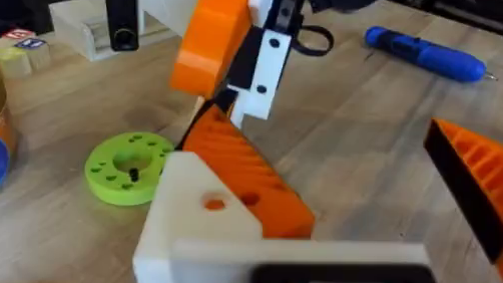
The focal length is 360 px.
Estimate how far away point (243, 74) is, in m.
0.277
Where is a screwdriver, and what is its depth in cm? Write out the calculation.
Position in the image: (441, 60)
Endpoints: (365, 34), (496, 78)
Size in pixels = √((496 − 365)² + (78 − 34)²) = 138 px
Actual size ≈ 24.3 cm
Depth = focal length × actual size / size in pixels = 360 × 24.3 / 138 = 63.4 cm
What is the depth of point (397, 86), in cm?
59.8
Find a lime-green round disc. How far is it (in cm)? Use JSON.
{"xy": [134, 152], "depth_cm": 39.3}
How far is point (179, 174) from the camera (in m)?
0.108
